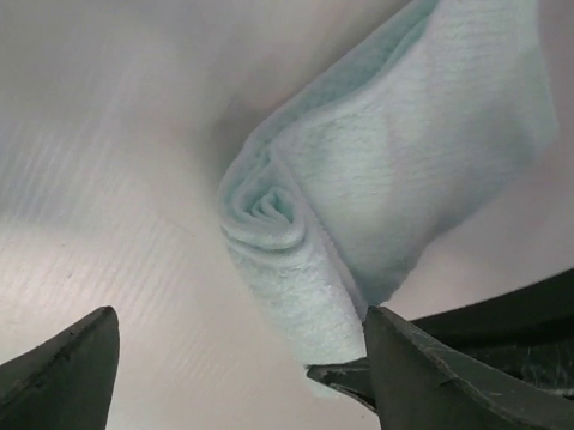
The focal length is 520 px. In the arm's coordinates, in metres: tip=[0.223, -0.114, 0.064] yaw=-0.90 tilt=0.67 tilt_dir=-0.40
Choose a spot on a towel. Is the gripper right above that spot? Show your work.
Towel: at (411, 131)
Where the gripper would land: (154, 235)
Error right in the picture ≈ 0.114 m
Error up in the picture ≈ 0.021 m
Picture right, in the arm's axes = (cos(yaw), sin(yaw)) = (cos(-0.90), sin(-0.90)) = (0.622, -0.783)
Picture up, in the arm's axes = (-sin(yaw), cos(yaw)) = (0.783, 0.622)
Move = error right × picture right + error up × picture up = 0.114 × (0.622, -0.783) + 0.021 × (0.783, 0.622) = (0.087, -0.076) m
Target = tip + move = (0.223, -0.114) + (0.087, -0.076) = (0.310, -0.190) m
Length of the move = √(0.087² + (-0.076)²) = 0.116 m
Lined up (within 0.02 m)? 0.116 ≥ 0.02, so no
